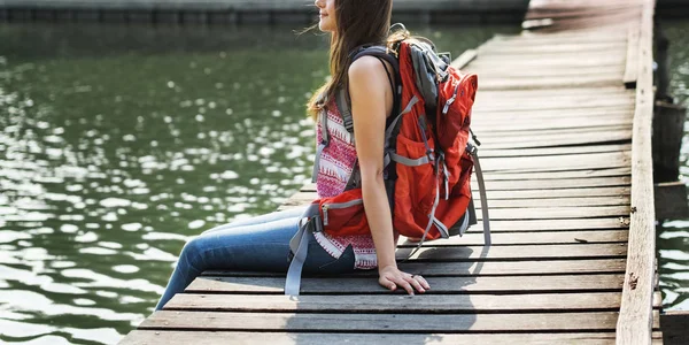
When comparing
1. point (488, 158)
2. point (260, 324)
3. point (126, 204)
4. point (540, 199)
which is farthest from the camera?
point (126, 204)

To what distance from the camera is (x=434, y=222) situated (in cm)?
450

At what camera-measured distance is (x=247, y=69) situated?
66.9ft

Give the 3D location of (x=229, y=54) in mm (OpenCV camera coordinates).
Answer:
(-2683, -2736, 22812)

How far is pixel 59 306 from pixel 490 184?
10.8 feet

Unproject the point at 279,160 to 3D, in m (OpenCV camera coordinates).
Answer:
(-0.80, -0.15, 12.12)

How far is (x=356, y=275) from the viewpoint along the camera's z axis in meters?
4.54

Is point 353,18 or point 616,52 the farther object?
point 616,52

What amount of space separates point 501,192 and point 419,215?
2175 mm

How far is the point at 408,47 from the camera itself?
422 cm

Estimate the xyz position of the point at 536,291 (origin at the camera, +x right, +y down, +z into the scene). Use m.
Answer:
(0.85, 0.52, 4.32)

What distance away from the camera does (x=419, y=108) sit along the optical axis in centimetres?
429

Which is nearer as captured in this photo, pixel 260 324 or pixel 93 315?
pixel 260 324

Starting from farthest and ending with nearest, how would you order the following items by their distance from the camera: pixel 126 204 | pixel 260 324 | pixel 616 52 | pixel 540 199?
pixel 616 52, pixel 126 204, pixel 540 199, pixel 260 324

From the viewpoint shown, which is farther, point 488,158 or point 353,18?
point 488,158

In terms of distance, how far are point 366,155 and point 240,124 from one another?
10529 millimetres

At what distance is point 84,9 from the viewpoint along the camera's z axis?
31.0 meters

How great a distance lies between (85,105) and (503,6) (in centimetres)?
1381

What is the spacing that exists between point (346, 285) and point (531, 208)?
6.41 feet

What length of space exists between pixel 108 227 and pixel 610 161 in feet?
15.6

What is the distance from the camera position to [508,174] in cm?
711

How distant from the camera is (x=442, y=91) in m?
4.35

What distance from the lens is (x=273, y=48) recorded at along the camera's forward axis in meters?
23.7
